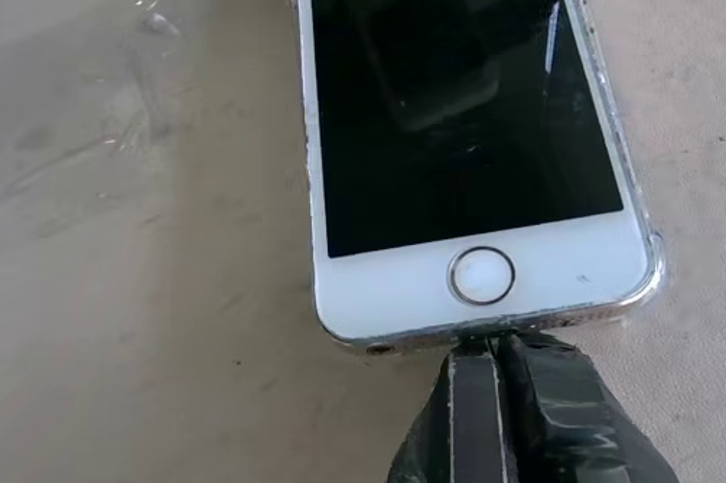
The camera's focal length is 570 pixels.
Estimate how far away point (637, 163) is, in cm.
11.4
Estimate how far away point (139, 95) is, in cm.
13.8
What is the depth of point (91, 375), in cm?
12.0
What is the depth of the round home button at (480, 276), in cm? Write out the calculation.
Real size ≈ 1.1 cm
Edge pixels: (449, 276), (514, 276)
Size in the image = 514 − 449 = 65 px
Distance from the camera = focal length × real size ÷ size in the image = 570 × 1.1 ÷ 65 = 9.6 cm
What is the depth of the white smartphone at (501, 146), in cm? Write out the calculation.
Real size ≈ 6.0 cm
Edge pixels: (307, 159), (623, 139)
Size in the image = √((623 − 307)² + (159 − 139)²) = 317 px
Distance from the camera = focal length × real size ÷ size in the image = 570 × 6.0 ÷ 317 = 10.8 cm
